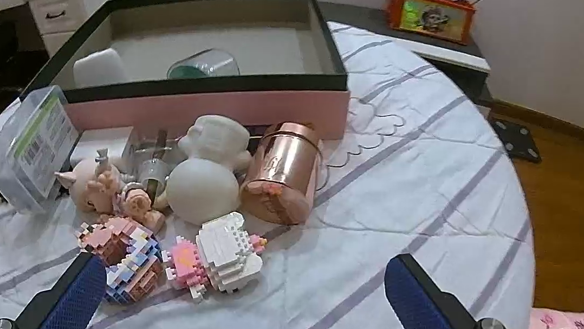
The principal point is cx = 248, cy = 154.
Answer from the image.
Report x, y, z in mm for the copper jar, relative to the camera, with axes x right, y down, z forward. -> (20, 15, 190)
